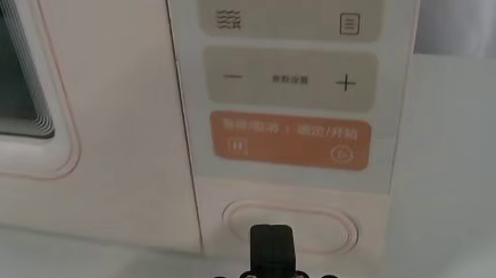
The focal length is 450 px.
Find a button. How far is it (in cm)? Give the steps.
Location: (325, 232)
Opposite edges: (223, 218), (357, 235)
Size in pixels = sqrt((357 - 223)^2 + (235 - 218)^2) = 135 px
True size ≈ 5.7 cm
Distance from the camera = focal length * true size / size in pixels = 450 * 5.7 / 135 = 19.0 cm
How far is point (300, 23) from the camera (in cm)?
14.2
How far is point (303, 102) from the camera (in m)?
0.156
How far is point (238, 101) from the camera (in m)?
0.162
